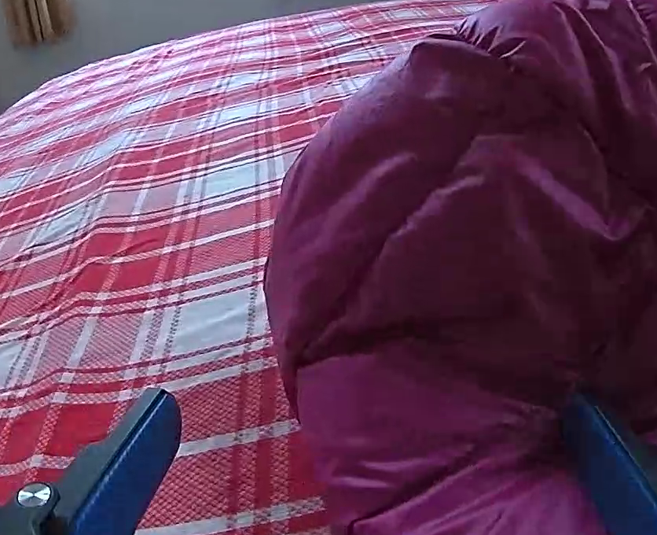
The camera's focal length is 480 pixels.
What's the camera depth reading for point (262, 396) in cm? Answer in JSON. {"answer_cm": 21.8}
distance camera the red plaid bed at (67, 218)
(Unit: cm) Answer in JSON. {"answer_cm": 40.8}
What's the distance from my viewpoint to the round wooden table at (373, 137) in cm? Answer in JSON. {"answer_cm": null}
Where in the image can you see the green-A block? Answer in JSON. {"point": null}
